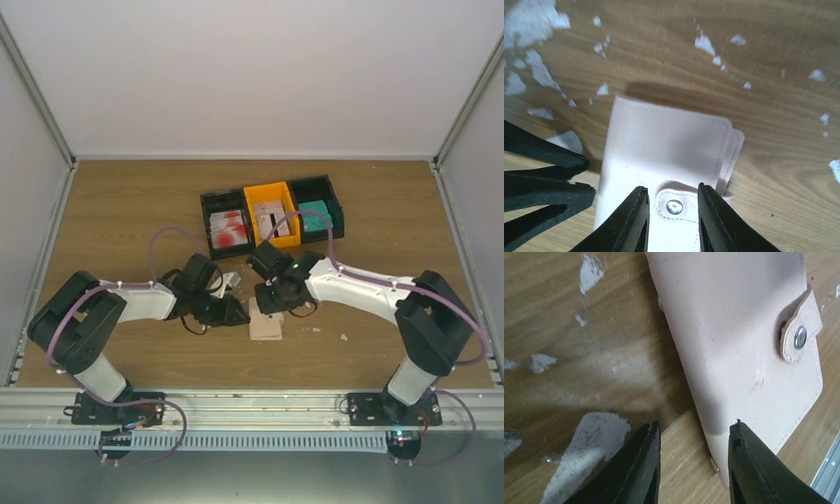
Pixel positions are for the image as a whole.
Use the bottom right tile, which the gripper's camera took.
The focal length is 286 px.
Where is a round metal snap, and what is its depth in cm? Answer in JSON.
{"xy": [798, 336], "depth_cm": 11.8}
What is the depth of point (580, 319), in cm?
7.4
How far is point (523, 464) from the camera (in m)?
0.069
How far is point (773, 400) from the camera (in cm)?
12.2
